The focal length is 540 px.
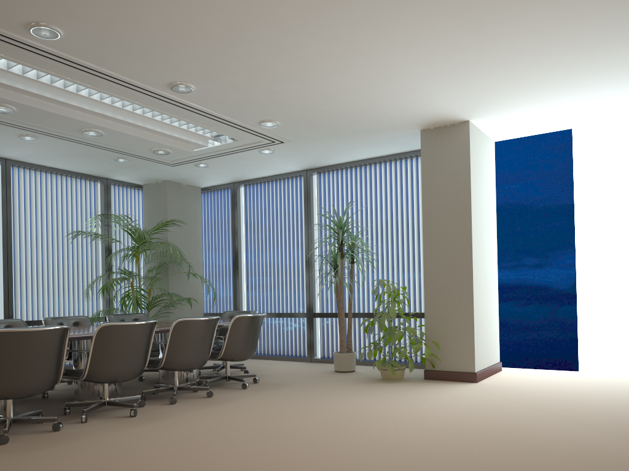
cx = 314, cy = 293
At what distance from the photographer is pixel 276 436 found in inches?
159

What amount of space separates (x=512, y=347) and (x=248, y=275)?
83.1 feet

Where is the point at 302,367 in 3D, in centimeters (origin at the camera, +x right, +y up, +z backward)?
(-18, -109, -799)

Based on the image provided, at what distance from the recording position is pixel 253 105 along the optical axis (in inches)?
222

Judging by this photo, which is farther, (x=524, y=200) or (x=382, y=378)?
(x=524, y=200)

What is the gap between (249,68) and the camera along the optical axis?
186 inches

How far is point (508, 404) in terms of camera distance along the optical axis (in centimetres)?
501

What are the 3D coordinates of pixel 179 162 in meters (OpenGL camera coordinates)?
(-1.96, 1.90, -7.84)

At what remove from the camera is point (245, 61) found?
15.0 feet

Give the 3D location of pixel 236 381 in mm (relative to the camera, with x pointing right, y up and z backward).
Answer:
(-978, -1103, -6767)

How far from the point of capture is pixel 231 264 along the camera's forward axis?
955 centimetres

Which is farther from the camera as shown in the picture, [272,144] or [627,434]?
[272,144]

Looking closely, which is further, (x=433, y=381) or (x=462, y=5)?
(x=433, y=381)

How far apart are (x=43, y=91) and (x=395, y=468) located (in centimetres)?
451

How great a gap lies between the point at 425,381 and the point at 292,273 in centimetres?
323

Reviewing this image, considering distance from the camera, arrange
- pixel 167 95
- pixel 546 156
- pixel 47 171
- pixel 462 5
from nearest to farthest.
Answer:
pixel 462 5, pixel 167 95, pixel 47 171, pixel 546 156

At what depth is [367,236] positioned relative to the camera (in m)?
7.65

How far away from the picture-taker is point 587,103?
19.0ft

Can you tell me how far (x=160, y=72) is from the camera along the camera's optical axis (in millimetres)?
4754

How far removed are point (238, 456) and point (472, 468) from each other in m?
1.47

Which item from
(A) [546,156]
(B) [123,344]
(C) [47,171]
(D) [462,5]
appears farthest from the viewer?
(A) [546,156]

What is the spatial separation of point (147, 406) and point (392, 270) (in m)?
4.08

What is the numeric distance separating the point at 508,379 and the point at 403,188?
120 inches
